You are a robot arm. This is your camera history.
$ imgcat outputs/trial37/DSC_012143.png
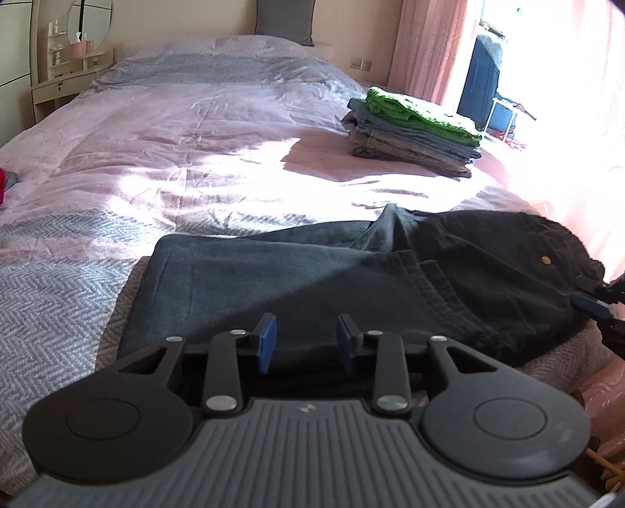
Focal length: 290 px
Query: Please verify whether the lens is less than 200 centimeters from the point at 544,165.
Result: Yes.
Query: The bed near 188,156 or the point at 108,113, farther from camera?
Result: point at 108,113
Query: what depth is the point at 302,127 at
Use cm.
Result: 73.1
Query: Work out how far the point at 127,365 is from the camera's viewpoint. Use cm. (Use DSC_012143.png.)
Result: 7.0
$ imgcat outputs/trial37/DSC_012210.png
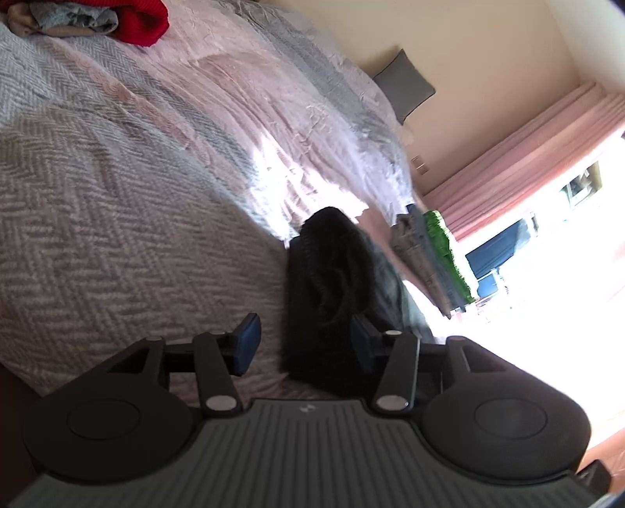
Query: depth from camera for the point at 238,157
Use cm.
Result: 33.8
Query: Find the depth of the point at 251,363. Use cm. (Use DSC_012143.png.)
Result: 9.2
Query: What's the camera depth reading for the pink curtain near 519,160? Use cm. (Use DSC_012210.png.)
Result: 163.3
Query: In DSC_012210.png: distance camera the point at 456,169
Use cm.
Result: 223.3
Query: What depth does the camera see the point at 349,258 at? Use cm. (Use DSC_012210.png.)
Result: 24.9
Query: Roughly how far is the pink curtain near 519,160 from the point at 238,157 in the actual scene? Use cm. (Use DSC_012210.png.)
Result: 214.2
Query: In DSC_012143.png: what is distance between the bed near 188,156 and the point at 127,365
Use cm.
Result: 51.2
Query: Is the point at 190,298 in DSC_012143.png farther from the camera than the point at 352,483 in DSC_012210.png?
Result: Yes.
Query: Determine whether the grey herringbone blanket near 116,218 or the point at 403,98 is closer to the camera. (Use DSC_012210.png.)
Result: grey herringbone blanket near 116,218
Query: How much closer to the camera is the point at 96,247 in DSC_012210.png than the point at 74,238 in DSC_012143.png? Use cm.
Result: 12.1
